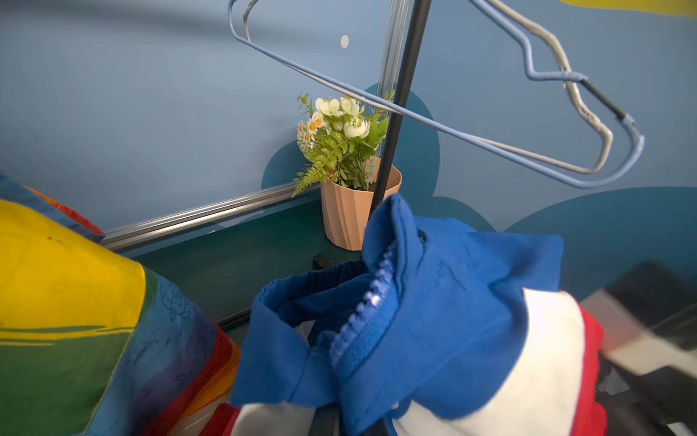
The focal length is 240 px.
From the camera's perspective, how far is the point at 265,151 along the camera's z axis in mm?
627

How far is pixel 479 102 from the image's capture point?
564 millimetres

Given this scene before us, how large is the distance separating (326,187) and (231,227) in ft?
0.888

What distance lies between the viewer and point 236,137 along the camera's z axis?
1.852 feet

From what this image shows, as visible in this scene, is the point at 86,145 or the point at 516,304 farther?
the point at 86,145

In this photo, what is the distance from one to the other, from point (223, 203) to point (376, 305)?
0.635 meters

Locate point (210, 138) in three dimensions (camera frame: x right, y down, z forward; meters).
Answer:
(-0.291, -0.195, 0.531)

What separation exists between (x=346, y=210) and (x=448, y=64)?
41.6 centimetres

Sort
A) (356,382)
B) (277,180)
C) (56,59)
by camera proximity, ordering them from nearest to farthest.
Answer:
(356,382) → (56,59) → (277,180)

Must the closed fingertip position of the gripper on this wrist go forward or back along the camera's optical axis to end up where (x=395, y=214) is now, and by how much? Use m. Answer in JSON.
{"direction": "back", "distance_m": 0.019}

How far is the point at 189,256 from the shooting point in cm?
53.3

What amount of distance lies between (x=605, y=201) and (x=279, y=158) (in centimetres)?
71.4

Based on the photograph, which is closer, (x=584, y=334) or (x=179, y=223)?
(x=584, y=334)

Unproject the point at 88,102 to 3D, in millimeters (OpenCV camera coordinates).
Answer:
(-405, -197, 387)

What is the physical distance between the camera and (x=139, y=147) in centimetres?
46.1

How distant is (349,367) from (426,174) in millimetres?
723

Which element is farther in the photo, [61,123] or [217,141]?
[217,141]

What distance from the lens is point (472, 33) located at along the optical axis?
533mm

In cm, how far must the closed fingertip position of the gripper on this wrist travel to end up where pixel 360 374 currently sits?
3.4

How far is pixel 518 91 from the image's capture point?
1.659 feet

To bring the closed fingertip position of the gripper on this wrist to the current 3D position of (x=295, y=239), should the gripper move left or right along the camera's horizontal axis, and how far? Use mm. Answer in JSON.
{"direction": "left", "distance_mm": 122}

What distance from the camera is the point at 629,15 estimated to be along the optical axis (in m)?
0.379

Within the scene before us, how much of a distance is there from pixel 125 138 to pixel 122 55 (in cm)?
12.6

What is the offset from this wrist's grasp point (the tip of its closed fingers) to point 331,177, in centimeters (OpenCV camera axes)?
(-2.7, -16.3, 42.3)

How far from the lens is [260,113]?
1.862ft

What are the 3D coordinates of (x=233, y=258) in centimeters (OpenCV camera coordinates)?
(-24.8, 4.9, 54.7)

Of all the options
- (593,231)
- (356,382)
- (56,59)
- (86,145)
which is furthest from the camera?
(593,231)
